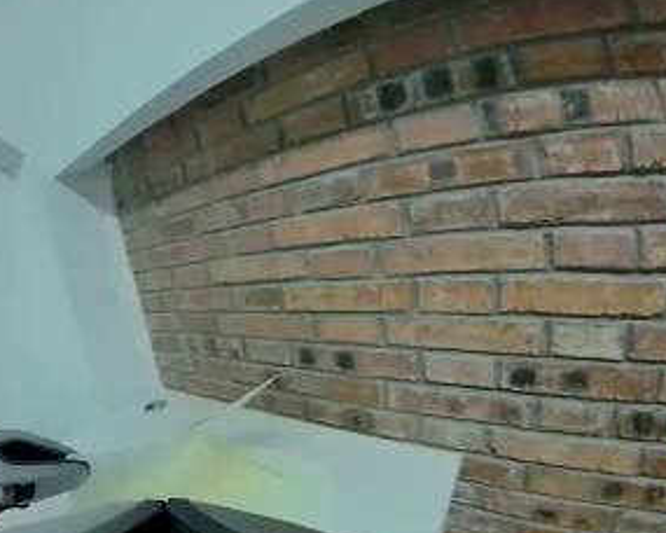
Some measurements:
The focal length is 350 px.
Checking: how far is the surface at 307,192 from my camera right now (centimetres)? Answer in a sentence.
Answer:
The z-distance from the camera to the surface at 307,192 is 62.6 cm.
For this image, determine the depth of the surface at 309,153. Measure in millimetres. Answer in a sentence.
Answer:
The surface at 309,153 sits 608 mm from the camera.
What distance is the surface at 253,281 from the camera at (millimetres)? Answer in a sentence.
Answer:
From where the picture was taken, the surface at 253,281 is about 705 mm away.
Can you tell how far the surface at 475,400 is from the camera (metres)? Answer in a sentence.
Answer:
The camera sees the surface at 475,400 at a depth of 0.570 m.
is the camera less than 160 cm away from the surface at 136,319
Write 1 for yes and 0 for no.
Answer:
1
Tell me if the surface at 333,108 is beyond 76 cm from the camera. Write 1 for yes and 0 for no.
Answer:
0
